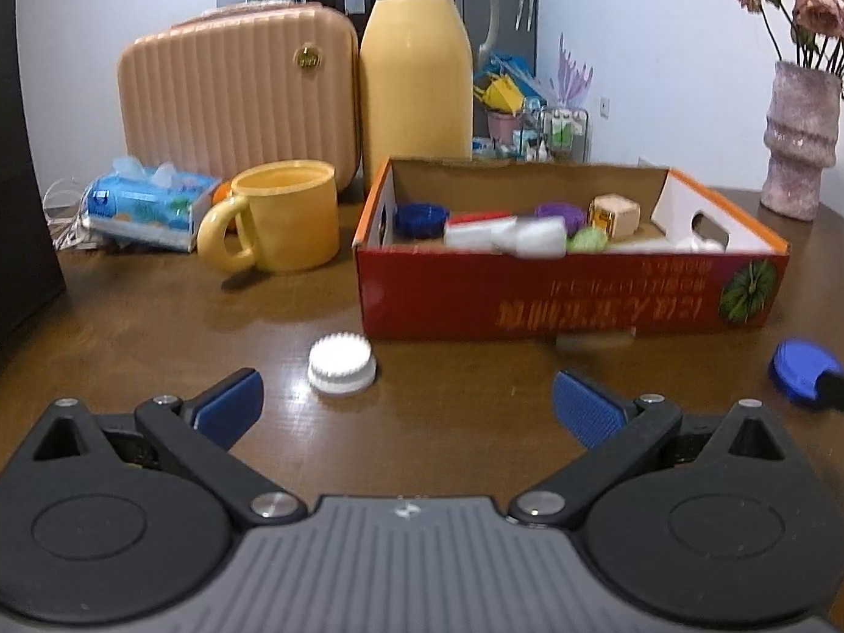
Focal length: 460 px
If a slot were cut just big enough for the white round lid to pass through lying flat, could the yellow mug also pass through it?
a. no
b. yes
a.
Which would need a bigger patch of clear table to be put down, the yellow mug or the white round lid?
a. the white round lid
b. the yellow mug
b.
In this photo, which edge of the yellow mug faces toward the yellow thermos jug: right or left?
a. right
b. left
a.
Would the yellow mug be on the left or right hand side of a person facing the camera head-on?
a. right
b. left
a.
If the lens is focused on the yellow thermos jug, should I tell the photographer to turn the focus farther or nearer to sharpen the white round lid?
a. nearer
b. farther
a.
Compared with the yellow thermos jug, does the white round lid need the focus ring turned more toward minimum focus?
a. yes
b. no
a.
